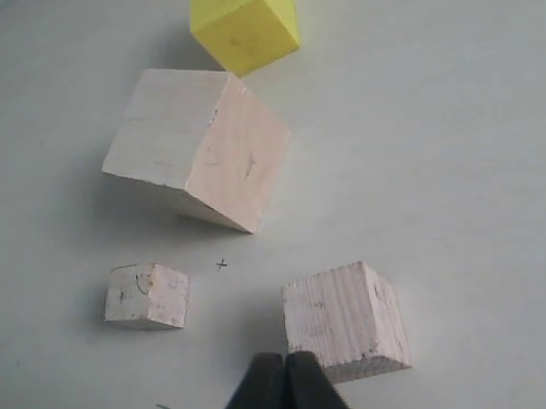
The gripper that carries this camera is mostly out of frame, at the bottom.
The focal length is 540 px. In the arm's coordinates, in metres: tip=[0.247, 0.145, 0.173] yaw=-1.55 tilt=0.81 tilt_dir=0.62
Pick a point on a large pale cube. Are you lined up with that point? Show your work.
Large pale cube: at (342, 315)
Going straight down, the gripper lands at: (462, 403)
Error right in the image ≈ -0.047 m
Error up in the image ≈ 0.042 m
Image right, in the arm's axes = (cos(yaw), sin(yaw)) = (cos(-1.55), sin(-1.55)) = (0.021, -1.000)
Image up, in the arm's axes = (-sin(yaw), cos(yaw)) = (1.000, 0.021)
Move = error right * image right + error up * image up = -0.047 * (0.021, -1.000) + 0.042 * (1.000, 0.021) = (0.041, 0.048) m
Target = tip + move = (0.247, 0.145) + (0.041, 0.048) = (0.288, 0.193) m
Length of the move = sqrt(0.041^2 + 0.048^2) = 0.063 m
Lined up (within 0.02 m)? 0.063 >= 0.02, so no
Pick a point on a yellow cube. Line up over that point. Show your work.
Yellow cube: at (247, 33)
Going straight down, the gripper lands at: (462, 403)
Error right in the image ≈ -0.131 m
Error up in the image ≈ 0.258 m
Image right, in the arm's axes = (cos(yaw), sin(yaw)) = (cos(-1.55), sin(-1.55)) = (0.021, -1.000)
Image up, in the arm's axes = (-sin(yaw), cos(yaw)) = (1.000, 0.021)
Move = error right * image right + error up * image up = -0.131 * (0.021, -1.000) + 0.258 * (1.000, 0.021) = (0.255, 0.136) m
Target = tip + move = (0.247, 0.145) + (0.255, 0.136) = (0.502, 0.281) m
Length of the move = sqrt(0.255^2 + 0.136^2) = 0.289 m
Already lined up (within 0.02 m)? 0.289 >= 0.02, so no
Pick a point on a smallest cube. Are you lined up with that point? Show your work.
Smallest cube: at (148, 293)
Going straight down, the gripper lands at: (462, 403)
Error right in the image ≈ -0.193 m
Error up in the image ≈ 0.067 m
Image right, in the arm's axes = (cos(yaw), sin(yaw)) = (cos(-1.55), sin(-1.55)) = (0.021, -1.000)
Image up, in the arm's axes = (-sin(yaw), cos(yaw)) = (1.000, 0.021)
Move = error right * image right + error up * image up = -0.193 * (0.021, -1.000) + 0.067 * (1.000, 0.021) = (0.063, 0.194) m
Target = tip + move = (0.247, 0.145) + (0.063, 0.194) = (0.310, 0.339) m
Length of the move = sqrt(0.063^2 + 0.194^2) = 0.204 m
Lined up (within 0.02 m)? 0.204 >= 0.02, so no
